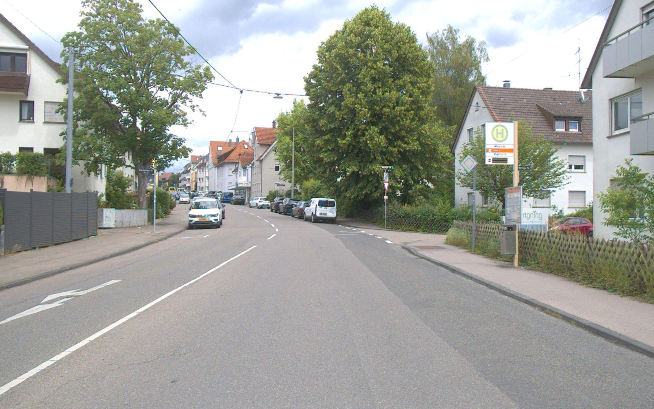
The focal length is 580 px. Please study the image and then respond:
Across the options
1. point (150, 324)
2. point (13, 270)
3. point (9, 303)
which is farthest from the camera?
point (13, 270)

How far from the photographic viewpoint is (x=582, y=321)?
25.8 ft

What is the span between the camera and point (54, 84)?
118ft

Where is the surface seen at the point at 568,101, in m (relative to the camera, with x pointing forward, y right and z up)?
(51.84, 21.53, 8.69)

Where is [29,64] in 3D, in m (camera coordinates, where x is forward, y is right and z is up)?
(35.39, -17.96, 8.04)

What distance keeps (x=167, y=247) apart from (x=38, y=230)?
4.33 metres

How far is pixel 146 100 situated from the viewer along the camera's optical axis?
110ft

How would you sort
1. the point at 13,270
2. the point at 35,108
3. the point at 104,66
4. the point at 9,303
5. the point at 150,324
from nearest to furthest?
1. the point at 150,324
2. the point at 9,303
3. the point at 13,270
4. the point at 104,66
5. the point at 35,108

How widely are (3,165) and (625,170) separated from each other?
1172 inches

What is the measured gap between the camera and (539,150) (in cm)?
3944

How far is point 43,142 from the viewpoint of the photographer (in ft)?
116

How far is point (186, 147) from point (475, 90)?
87.9 feet

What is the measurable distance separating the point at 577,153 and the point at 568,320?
44.0 metres

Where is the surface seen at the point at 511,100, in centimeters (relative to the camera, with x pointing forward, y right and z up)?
(5060, 1602, 862)

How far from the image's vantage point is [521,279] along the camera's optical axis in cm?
1179

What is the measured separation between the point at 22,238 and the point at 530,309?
1631 cm

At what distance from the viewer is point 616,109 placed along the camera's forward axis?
22.9m

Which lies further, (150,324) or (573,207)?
(573,207)

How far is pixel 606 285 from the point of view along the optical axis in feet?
35.4

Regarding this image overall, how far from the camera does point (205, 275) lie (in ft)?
42.3

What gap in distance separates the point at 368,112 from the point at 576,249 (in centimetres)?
3175

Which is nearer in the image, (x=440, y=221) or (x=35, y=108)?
(x=35, y=108)

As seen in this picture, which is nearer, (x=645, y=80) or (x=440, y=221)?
(x=645, y=80)
